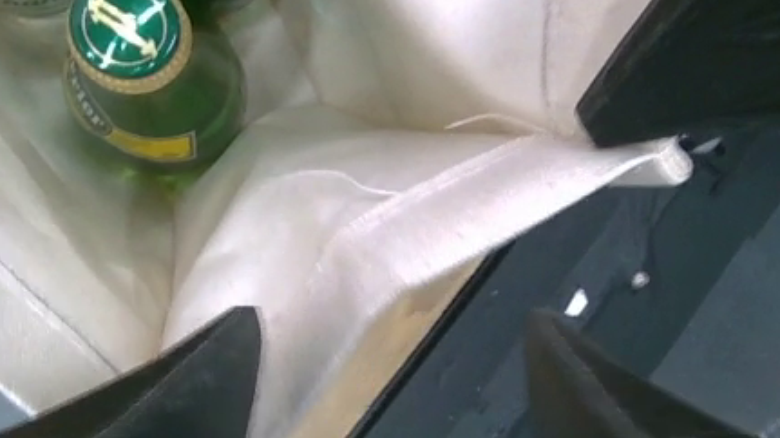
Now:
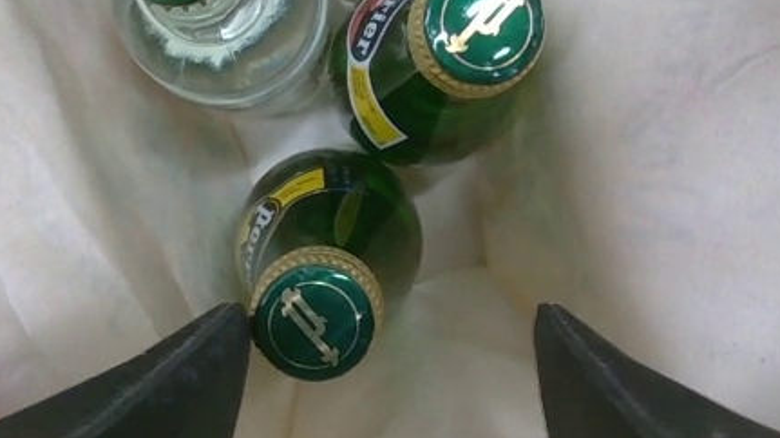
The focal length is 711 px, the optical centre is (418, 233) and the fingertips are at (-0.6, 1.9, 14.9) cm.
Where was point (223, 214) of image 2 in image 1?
[54, 108]
